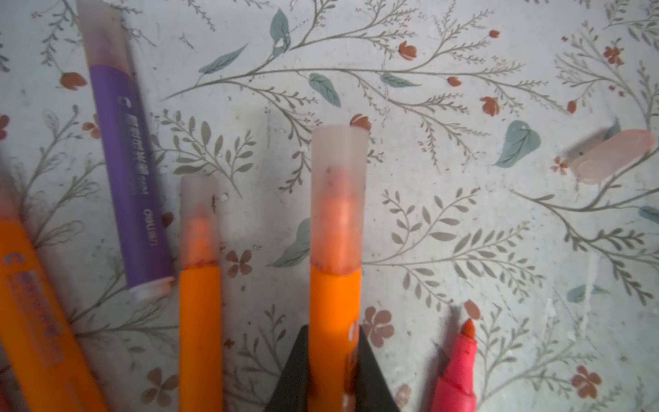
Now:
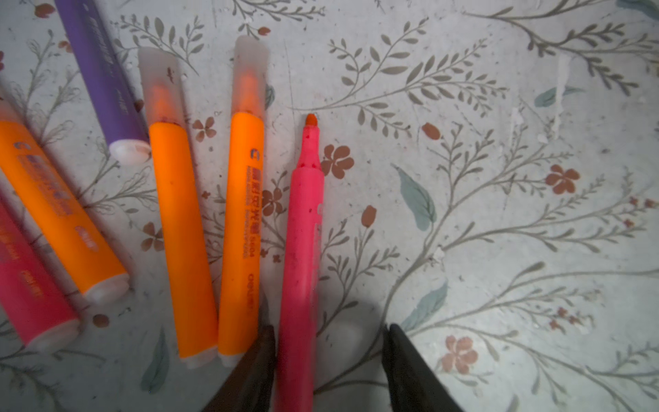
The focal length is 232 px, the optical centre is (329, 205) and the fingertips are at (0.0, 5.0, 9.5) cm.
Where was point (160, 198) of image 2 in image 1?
[182, 364]
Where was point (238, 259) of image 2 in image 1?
out of view
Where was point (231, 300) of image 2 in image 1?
out of view
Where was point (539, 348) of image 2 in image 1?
out of view
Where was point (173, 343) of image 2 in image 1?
out of view
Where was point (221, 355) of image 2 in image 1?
out of view
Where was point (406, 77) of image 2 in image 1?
[453, 246]
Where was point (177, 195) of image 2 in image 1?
[204, 363]
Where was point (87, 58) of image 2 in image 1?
[119, 164]
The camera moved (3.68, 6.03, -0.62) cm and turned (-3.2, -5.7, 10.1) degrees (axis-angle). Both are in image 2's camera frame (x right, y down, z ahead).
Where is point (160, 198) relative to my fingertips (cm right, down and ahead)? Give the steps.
Same point in image 1: (182, 364)
Lens distortion: small
Without the rotation = (182, 364) rotated by (3.2, 5.7, -10.1) degrees = (243, 358)
Parallax in y = 358 - 198 = 160 px
Pixels from centre = 358 - 205 = 153 px
Depth = (focal length * move down - pixels from centre * move ahead) / parallax = (232 * 6.03 - 153 * (-0.62)) / 160 = (1398.96 - (-94.86)) / 160 = 1493.82 / 160 = 9.3 cm
Right of the camera = (x - centre x) * depth / focal length = (160 - 329) * 9.3 / 232 = -6.8 cm
Down from the camera = (y - centre y) * depth / focal length = (198 - 205) * 9.3 / 232 = -0.3 cm
Offset = (right, down, depth) - fingertips = (-6.8, -0.3, 9.3) - (0.0, 5.0, 9.5) = (-6.8, -5.3, -0.2) cm
Would closing now pinch that exact spot? no
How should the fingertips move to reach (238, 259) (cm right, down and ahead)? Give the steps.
Same point in image 1: out of view, so can't triangulate
Estimated depth ≈ 9.4 cm
Right of the camera ≈ -3.7 cm
Down from the camera ≈ 2.0 cm
Offset = (right, down, depth) - fingertips = (-3.7, 2.0, 9.4) - (0.0, 5.0, 9.5) = (-3.7, -3.0, -0.1) cm
Would closing now pinch that exact spot? no
